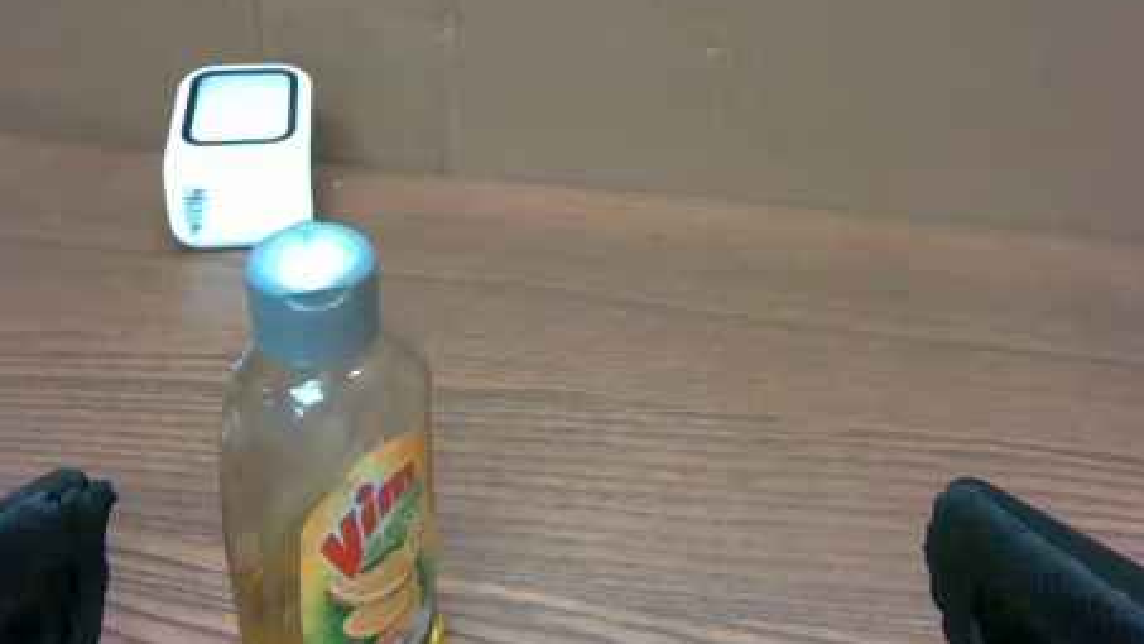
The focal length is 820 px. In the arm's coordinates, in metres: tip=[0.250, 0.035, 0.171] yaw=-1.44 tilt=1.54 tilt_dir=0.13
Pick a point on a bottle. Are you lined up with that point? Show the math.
Bottle: at (324, 435)
Spot straight below the gripper: below the image
Error right in the image: about -0.050 m
Error up in the image: about 0.084 m
Image right, in the arm's axes = (cos(yaw), sin(yaw)) = (cos(-1.44), sin(-1.44)) = (0.130, -0.991)
Image up, in the arm's axes = (-sin(yaw), cos(yaw)) = (0.991, 0.130)
Move = error right * image right + error up * image up = -0.050 * (0.130, -0.991) + 0.084 * (0.991, 0.130) = (0.077, 0.060) m
New position = tip + move = (0.250, 0.035) + (0.077, 0.060) = (0.327, 0.095) m
Length of the move = sqrt(0.077^2 + 0.060^2) = 0.098 m
Lined up (within 0.02 m)? 0.098 >= 0.02, so no
